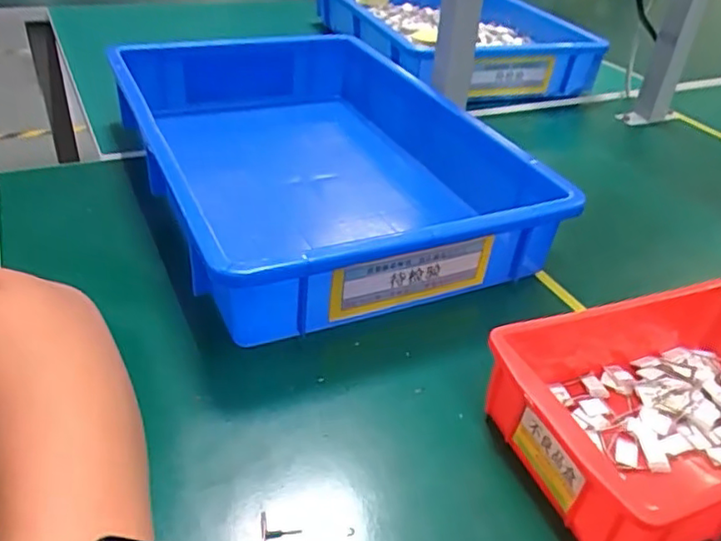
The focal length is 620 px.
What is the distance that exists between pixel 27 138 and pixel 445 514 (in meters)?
1.789

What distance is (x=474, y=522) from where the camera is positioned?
0.331 meters

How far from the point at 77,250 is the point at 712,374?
1.551 ft

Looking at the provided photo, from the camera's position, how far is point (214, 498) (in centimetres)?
32.4

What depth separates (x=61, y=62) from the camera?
1.083 m

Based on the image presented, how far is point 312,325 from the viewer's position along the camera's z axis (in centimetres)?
42.2

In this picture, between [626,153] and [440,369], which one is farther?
[626,153]

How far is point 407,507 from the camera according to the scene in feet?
1.087

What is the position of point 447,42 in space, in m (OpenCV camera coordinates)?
(0.098, -0.258, 0.704)

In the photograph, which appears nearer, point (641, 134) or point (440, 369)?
point (440, 369)

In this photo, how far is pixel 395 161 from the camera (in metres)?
0.630

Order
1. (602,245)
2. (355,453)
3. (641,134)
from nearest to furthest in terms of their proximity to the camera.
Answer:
(355,453)
(602,245)
(641,134)

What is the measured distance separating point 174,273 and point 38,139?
1500mm

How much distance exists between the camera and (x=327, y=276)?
1.268 ft

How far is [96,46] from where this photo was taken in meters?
0.777

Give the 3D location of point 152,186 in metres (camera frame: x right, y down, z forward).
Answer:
(-0.174, -0.071, 0.523)

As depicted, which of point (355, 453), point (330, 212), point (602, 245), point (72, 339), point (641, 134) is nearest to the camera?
point (72, 339)

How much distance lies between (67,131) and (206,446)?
107.4 centimetres

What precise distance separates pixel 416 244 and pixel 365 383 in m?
0.095

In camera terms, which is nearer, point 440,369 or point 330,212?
point 440,369

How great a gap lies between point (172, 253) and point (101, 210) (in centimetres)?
10.0

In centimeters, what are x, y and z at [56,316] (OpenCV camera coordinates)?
(-15.3, 2.3, 31.4)

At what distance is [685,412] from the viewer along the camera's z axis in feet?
1.259
